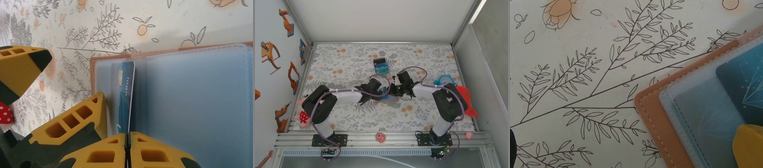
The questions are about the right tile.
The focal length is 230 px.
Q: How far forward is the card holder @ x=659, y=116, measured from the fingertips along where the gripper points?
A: 0.016 m
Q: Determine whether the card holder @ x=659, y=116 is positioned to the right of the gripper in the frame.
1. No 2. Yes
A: 2.
